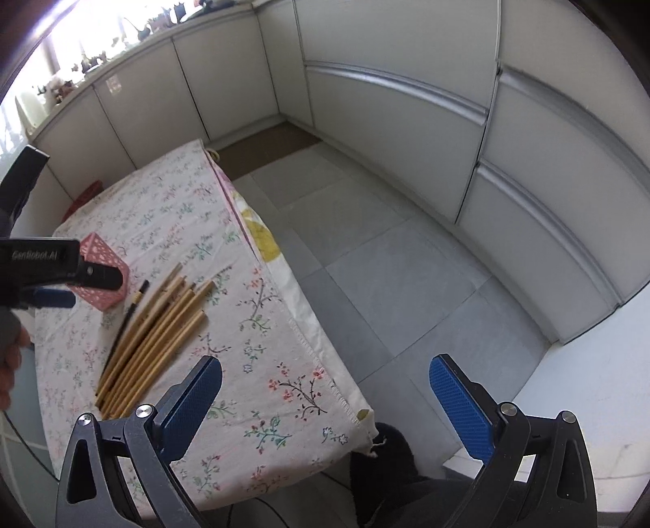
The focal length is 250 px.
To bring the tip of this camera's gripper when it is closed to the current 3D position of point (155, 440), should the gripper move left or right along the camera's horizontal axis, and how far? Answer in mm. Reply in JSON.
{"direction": "left", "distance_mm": 55}

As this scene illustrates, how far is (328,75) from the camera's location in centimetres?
61.4

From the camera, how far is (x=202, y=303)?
272 millimetres

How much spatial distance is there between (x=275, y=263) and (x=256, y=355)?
109mm

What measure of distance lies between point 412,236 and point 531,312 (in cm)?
41.3

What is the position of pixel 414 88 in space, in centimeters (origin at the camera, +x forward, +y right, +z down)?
(41.3, 20.1, -44.9)

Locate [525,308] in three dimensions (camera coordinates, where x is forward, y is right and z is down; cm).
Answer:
(52.0, 53.9, 6.0)

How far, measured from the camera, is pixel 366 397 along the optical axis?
19.21 inches

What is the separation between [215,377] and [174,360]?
192 mm

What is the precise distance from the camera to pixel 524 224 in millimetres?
379

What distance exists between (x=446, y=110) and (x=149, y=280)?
2.090 feet

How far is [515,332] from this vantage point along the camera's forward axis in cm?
50.7

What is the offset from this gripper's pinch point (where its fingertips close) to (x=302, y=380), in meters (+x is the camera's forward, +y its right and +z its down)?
(0.081, -0.023, 0.047)

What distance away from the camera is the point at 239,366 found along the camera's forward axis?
0.745 feet

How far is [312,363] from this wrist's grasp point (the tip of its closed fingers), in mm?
93

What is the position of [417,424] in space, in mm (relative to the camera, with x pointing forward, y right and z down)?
(444, 192, 292)

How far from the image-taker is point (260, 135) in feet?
3.752

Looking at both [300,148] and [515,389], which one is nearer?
[515,389]

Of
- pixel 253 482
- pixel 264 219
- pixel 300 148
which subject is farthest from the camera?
pixel 300 148

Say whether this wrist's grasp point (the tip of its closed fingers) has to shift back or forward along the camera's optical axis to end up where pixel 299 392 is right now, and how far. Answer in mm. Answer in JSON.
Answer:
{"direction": "forward", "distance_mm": 77}

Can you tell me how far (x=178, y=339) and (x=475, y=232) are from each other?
0.638 meters

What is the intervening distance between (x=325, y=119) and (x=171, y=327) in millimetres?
913

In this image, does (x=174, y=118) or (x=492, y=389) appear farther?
(x=174, y=118)

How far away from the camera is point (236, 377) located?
0.726ft

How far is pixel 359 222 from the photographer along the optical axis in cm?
73.0

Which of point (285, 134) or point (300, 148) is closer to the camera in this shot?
point (300, 148)

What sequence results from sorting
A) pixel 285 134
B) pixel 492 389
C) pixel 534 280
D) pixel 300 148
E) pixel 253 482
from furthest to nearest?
pixel 285 134, pixel 300 148, pixel 492 389, pixel 534 280, pixel 253 482
